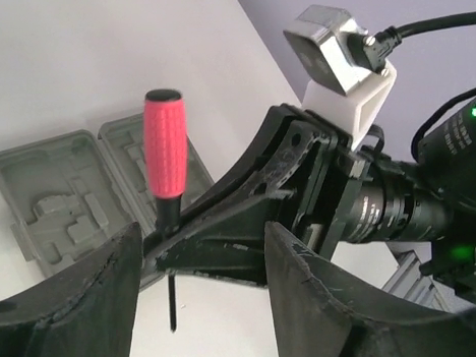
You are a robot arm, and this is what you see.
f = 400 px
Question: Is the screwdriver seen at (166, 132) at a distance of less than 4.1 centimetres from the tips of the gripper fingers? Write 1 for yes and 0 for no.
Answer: 0

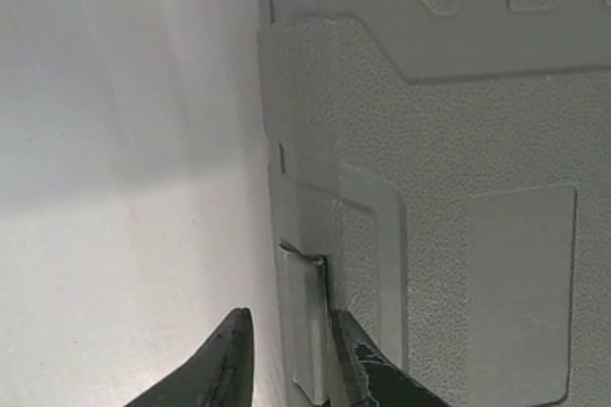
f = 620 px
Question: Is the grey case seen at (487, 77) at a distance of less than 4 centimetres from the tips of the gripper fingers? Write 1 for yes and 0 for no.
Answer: 0

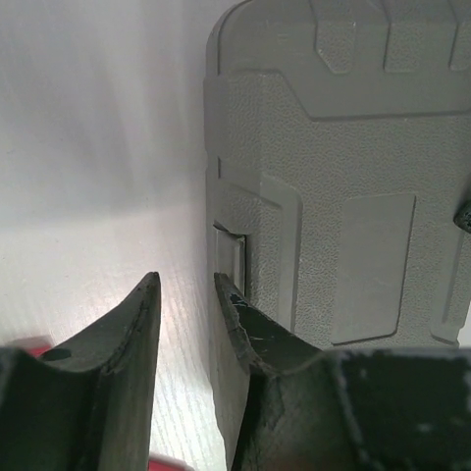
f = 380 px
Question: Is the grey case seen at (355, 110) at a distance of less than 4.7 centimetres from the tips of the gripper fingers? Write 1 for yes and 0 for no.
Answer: 0

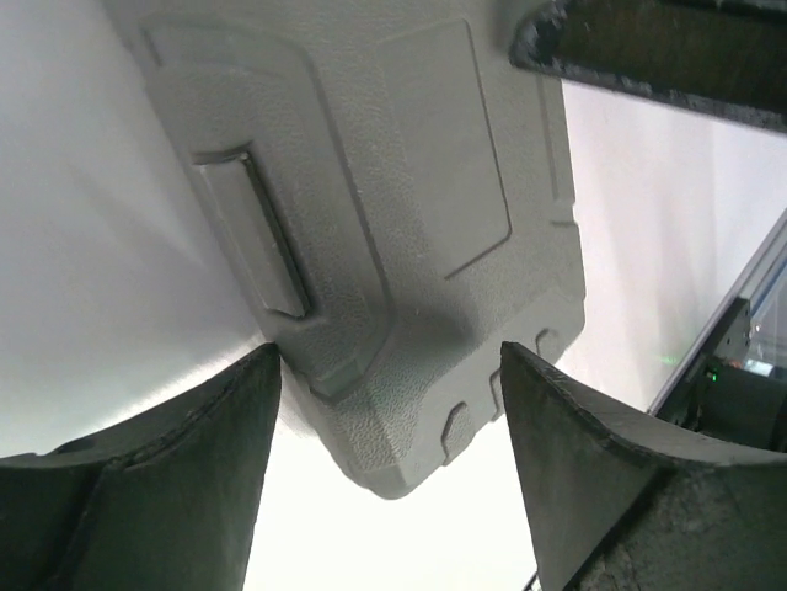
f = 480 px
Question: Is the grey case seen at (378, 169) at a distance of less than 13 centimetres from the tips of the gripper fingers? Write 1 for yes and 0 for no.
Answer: 1

